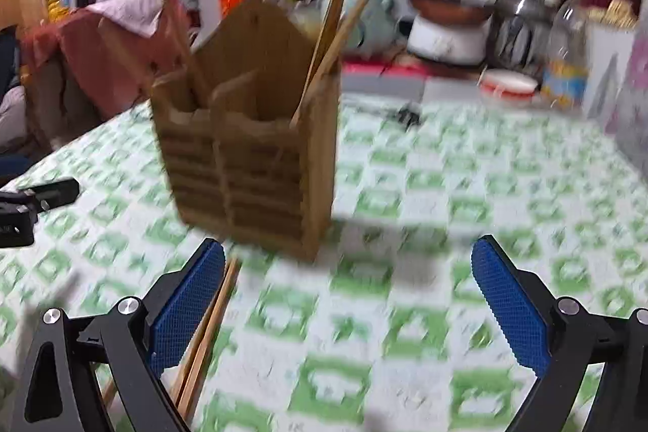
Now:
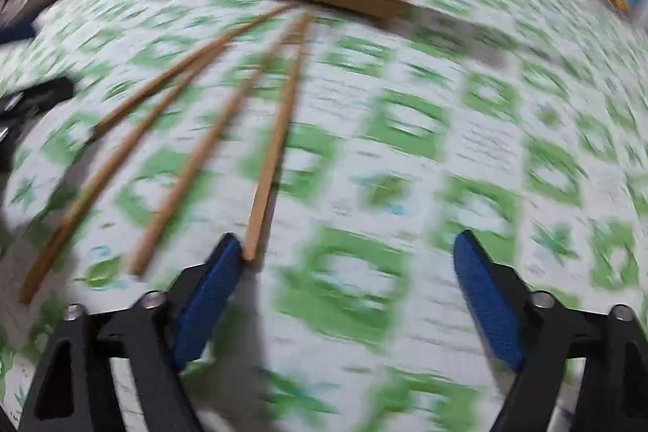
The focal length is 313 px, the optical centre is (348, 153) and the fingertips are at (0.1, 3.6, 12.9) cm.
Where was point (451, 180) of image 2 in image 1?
out of view
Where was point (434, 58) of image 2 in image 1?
[357, 300]
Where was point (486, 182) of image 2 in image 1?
out of view
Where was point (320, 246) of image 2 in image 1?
out of view
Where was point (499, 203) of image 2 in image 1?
out of view
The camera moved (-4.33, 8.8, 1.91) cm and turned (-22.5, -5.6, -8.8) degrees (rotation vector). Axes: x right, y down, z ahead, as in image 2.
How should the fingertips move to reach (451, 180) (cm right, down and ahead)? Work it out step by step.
In image 1: out of view, so can't triangulate
Depth by eye ≈ 14.7 cm
Right of the camera ≈ 5.0 cm
Down from the camera ≈ 1.3 cm
From the fingertips = (right, down, depth) - fingertips = (5.0, 1.3, 14.7) - (0.1, 3.6, 12.9) = (4.9, -2.3, 1.8) cm
Between the fingers? no
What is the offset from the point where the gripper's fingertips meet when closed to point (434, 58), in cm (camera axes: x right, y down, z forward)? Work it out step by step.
In image 1: (357, 300)
Lens distortion: too large to triangulate
Depth by eye ≈ 21.2 cm
Right of the camera ≈ 6.2 cm
Down from the camera ≈ -6.9 cm
From the fingertips = (right, down, depth) - fingertips = (6.2, -6.9, 21.2) - (0.1, 3.6, 12.9) = (6.1, -10.5, 8.3) cm
Between the fingers? no
